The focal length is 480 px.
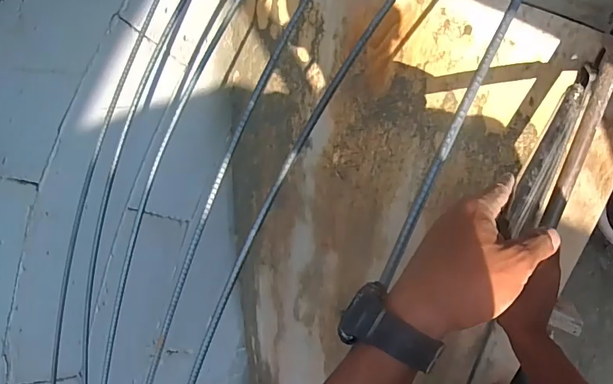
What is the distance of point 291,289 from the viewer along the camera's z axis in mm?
1122

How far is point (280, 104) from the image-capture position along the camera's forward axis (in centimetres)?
89.3

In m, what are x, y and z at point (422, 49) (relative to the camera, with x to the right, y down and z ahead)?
(0.166, -0.221, 0.690)

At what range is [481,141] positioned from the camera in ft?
2.245

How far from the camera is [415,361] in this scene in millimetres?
273

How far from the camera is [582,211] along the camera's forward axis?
0.630 meters

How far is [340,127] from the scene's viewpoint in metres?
0.832

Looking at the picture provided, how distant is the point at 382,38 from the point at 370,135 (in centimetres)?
16.8

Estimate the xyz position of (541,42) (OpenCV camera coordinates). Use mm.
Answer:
(310, -218, 579)

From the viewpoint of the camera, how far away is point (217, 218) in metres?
1.051

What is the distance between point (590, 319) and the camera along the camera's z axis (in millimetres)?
1109

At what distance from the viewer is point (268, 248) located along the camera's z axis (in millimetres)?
1111

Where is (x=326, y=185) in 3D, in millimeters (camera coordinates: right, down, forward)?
(38, -11, 918)
